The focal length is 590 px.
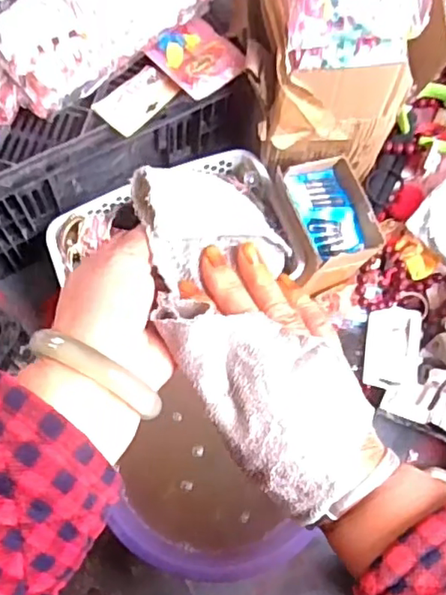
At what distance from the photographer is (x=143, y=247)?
0.31m

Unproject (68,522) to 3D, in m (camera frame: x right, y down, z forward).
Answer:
(-0.073, 0.106, 0.259)

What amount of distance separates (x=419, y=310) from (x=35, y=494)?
2.314 feet

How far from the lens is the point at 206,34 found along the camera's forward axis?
2.433ft

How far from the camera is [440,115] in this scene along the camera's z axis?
969 mm

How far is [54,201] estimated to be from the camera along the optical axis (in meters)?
0.76

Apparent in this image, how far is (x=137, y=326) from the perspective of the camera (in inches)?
11.97

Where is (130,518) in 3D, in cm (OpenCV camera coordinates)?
(-10.9, 25.9, 65.1)

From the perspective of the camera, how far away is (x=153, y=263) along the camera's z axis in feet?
1.04

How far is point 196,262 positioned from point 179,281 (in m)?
0.01

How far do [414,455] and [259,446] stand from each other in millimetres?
549

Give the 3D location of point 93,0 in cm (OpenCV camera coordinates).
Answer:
(-13.7, -29.8, 66.6)

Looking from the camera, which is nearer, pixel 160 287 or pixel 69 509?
pixel 69 509

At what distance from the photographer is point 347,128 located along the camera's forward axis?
0.74m

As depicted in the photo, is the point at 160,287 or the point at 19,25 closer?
the point at 160,287

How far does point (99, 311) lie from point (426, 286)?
2.189 feet

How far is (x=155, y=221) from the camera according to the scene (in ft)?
1.05

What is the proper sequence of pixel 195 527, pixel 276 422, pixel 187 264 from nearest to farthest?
pixel 276 422
pixel 187 264
pixel 195 527

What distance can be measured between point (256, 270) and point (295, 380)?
0.224 ft

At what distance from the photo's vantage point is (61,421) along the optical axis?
260mm

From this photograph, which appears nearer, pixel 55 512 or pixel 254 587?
pixel 55 512

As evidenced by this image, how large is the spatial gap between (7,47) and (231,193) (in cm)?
40.7

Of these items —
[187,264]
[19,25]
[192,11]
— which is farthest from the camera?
[192,11]
